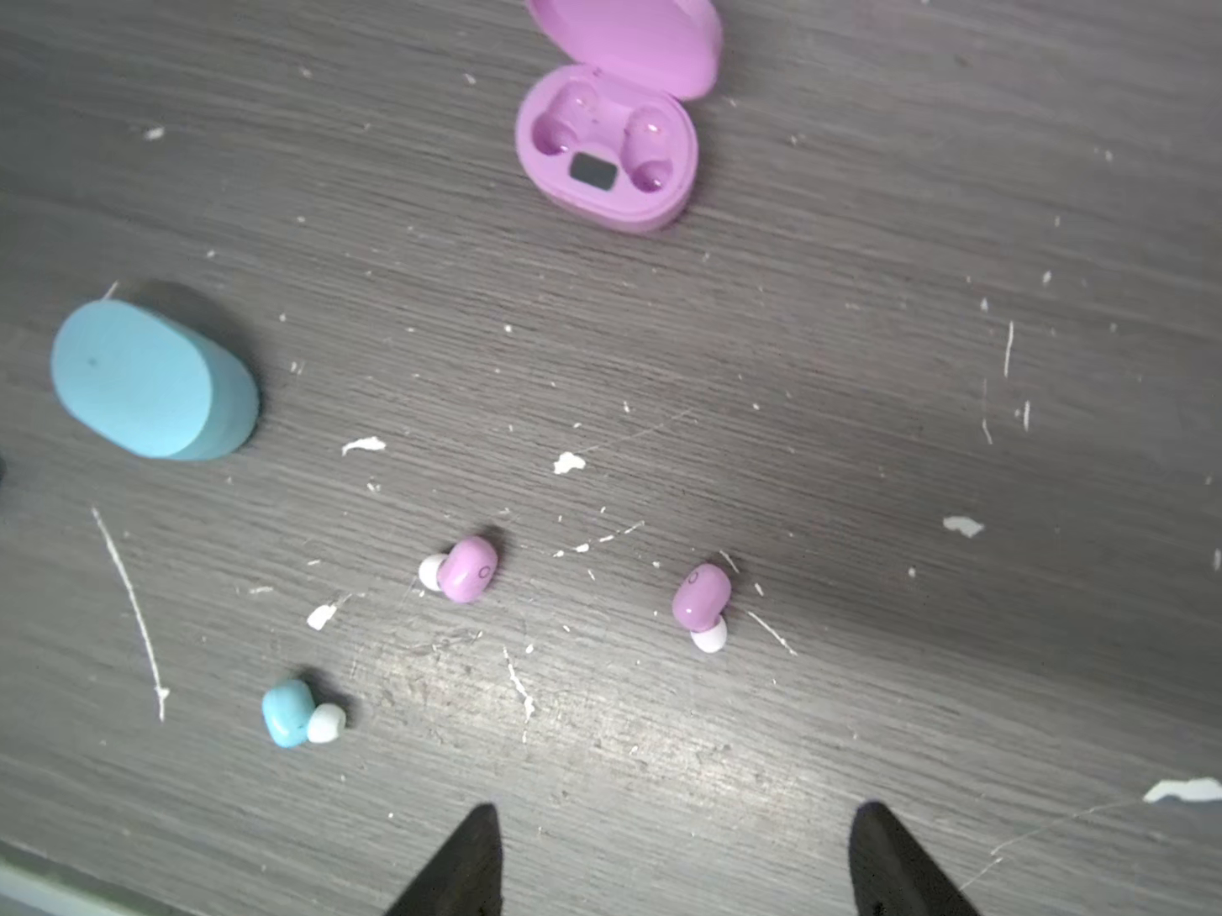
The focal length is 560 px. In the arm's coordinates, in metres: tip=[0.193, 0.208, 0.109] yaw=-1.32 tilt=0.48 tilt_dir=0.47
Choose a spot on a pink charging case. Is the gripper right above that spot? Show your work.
Pink charging case: at (610, 147)
Spot straight below the gripper: (725, 667)
Gap right in the image ≈ -0.036 m
Gap up in the image ≈ 0.158 m
Image right, in the arm's axes = (cos(yaw), sin(yaw)) = (cos(-1.32), sin(-1.32)) = (0.248, -0.969)
Image up, in the arm's axes = (-sin(yaw), cos(yaw)) = (0.969, 0.248)
Move = gap right * image right + gap up * image up = -0.036 * (0.248, -0.969) + 0.158 * (0.969, 0.248) = (0.144, 0.074) m
New position = tip + move = (0.193, 0.208) + (0.144, 0.074) = (0.337, 0.282) m
Length of the move = sqrt(0.144^2 + 0.074^2) = 0.162 m
Lined up (within 0.02 m)? 0.162 >= 0.02, so no
